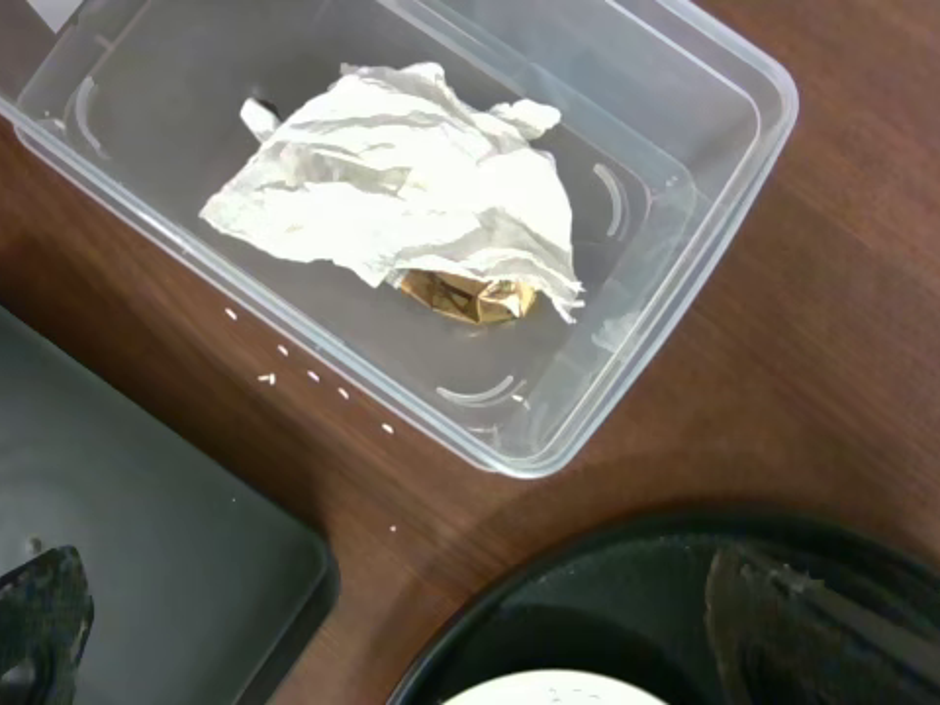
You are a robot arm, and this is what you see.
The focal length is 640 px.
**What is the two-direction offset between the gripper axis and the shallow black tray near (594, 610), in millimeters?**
93 millimeters to the right, 177 millimeters down

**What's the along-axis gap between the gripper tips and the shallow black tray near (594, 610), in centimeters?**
15.3 centimeters

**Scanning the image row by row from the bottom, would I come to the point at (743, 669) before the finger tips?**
yes

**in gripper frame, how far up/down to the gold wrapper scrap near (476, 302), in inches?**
1.5 inches down

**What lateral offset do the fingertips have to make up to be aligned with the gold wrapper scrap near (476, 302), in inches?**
1.3 inches to the right

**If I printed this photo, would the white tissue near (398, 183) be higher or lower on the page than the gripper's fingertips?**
higher

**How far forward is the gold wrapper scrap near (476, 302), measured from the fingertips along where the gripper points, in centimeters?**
20.9 centimeters

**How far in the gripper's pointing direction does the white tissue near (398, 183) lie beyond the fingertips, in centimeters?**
22.6 centimeters

